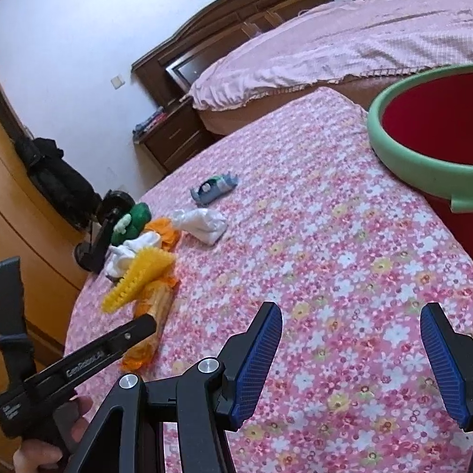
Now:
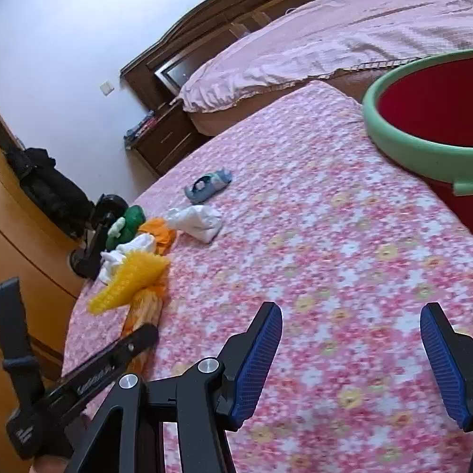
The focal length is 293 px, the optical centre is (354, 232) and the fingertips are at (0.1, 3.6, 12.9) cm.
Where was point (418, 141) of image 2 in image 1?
[419, 156]
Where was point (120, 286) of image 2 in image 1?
[133, 282]
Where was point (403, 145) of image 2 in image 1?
[403, 160]
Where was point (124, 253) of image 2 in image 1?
[133, 249]
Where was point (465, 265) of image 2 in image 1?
[455, 282]
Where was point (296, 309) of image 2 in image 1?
[292, 315]
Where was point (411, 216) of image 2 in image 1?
[407, 231]
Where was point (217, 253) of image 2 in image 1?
[219, 256]
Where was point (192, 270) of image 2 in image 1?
[195, 271]
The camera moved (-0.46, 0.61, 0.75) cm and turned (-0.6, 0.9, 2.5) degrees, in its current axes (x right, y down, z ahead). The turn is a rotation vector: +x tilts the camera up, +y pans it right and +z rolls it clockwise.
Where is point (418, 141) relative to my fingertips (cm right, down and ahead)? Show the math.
Match in image 1: (419, 156)
Lens distortion: too large to triangulate
Depth ≈ 20.2 cm
Right of the camera ≈ 4.7 cm
Down from the camera ≈ -6.7 cm
From the fingertips = (right, down, depth) − fingertips = (4.7, -6.7, 20.2) − (0.1, 3.6, 12.9) = (4.6, -10.3, 7.3) cm
Is that point where the fingertips would close? no
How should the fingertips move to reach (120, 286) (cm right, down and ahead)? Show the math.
Match in image 1: (133, 282)
Lens distortion: too large to triangulate
Depth ≈ 19.3 cm
Right of the camera ≈ -20.5 cm
Down from the camera ≈ 4.7 cm
From the fingertips = (right, down, depth) − fingertips = (-20.5, 4.7, 19.3) − (0.1, 3.6, 12.9) = (-20.6, 1.1, 6.4) cm
Is that point where the fingertips would close? no
